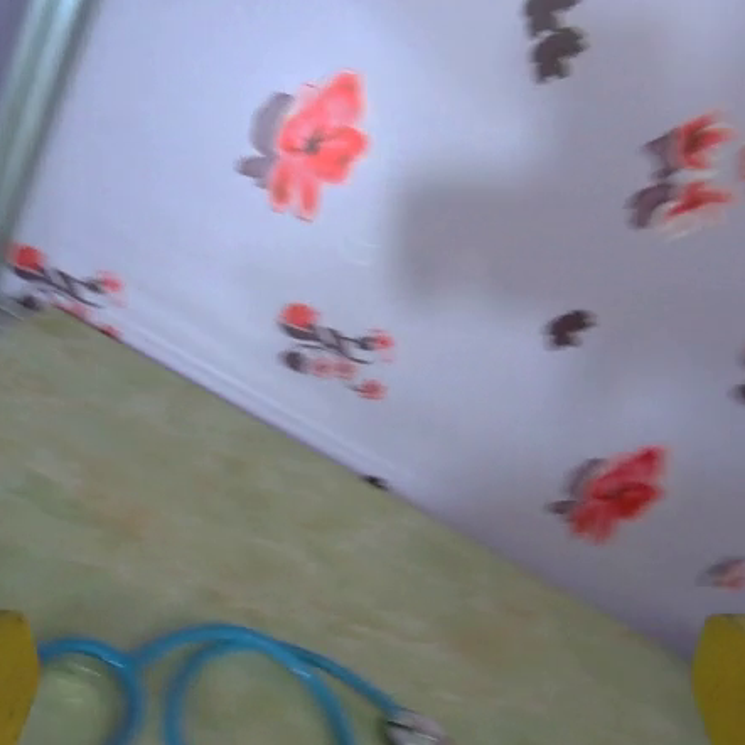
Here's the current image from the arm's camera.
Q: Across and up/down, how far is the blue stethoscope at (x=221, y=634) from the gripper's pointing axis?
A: left 0.081 metres, down 0.231 metres
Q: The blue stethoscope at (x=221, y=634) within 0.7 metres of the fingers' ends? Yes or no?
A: yes
